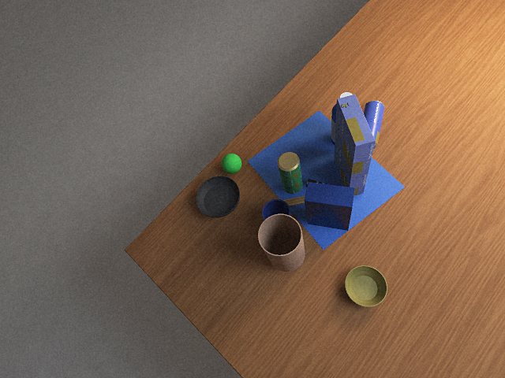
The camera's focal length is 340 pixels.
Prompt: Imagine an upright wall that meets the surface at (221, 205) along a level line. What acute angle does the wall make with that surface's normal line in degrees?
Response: 0

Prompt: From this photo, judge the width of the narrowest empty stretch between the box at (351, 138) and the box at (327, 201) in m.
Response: 0.04

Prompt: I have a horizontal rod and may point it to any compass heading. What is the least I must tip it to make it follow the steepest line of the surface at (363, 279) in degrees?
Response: 2

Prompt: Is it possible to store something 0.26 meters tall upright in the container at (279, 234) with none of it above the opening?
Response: no

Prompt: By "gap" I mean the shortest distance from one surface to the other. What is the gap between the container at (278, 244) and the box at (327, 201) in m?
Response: 0.05

